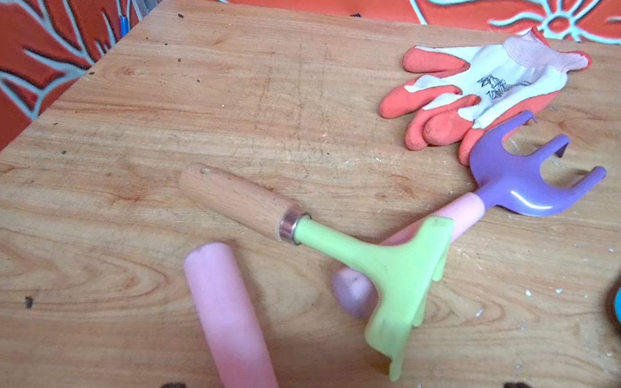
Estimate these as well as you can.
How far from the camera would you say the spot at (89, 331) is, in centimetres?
17.1 centimetres

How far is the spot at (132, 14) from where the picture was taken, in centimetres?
44.6 centimetres

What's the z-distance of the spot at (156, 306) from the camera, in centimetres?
17.8 centimetres

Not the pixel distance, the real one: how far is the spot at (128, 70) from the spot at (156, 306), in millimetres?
238 millimetres

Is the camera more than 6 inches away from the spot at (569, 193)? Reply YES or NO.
YES

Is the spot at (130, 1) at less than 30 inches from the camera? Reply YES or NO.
YES

